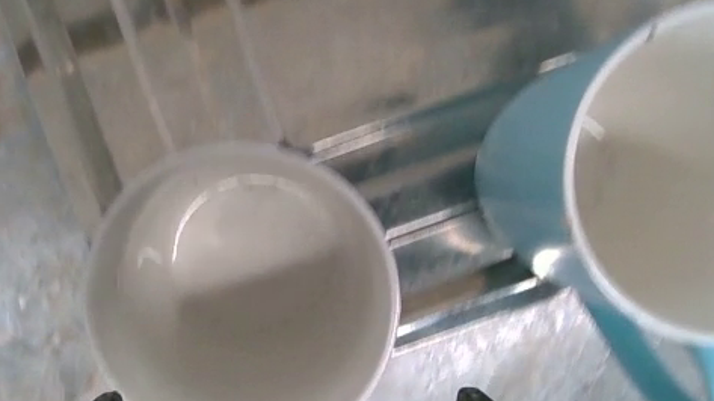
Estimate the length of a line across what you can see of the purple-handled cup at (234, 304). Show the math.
Actual size ≈ 8.6 cm
Edges: (92, 253), (387, 360)
Apparent size = √((387 − 92)² + (360 − 253)²) = 314 px
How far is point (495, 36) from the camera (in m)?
0.240
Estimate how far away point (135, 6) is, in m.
0.238
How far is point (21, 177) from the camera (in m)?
0.243
